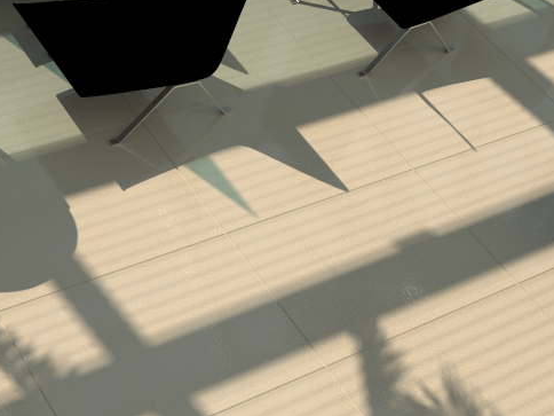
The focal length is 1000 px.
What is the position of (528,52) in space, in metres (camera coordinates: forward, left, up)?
(6.13, -1.46, 0.89)

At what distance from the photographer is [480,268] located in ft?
15.8

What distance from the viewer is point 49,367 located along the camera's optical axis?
3.90m

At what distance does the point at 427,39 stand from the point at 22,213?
107 inches

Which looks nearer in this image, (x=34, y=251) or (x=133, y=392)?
(x=133, y=392)

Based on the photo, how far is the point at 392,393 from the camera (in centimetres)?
417

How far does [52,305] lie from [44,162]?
2.79 feet

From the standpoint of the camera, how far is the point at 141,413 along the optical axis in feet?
12.6

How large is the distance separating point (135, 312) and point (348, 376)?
94 cm

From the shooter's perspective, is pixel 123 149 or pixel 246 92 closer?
pixel 123 149

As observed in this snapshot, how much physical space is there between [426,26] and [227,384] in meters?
2.91

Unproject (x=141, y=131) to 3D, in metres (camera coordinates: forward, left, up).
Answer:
(4.97, 0.67, 0.37)

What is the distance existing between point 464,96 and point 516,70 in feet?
1.55

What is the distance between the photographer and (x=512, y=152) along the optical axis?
215 inches

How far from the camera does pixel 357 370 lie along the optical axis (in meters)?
4.22

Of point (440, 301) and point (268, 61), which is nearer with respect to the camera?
point (440, 301)

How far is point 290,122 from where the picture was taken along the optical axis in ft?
17.2

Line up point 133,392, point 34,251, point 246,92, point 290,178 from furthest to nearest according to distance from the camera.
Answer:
point 246,92
point 290,178
point 34,251
point 133,392

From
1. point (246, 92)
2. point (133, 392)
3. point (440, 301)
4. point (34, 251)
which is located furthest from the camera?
point (246, 92)

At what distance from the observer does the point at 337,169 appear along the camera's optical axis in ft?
16.7

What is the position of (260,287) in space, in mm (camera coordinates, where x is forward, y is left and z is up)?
(4431, 73, -350)

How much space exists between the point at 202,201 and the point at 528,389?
5.59 feet

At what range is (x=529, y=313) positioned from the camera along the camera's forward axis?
184 inches
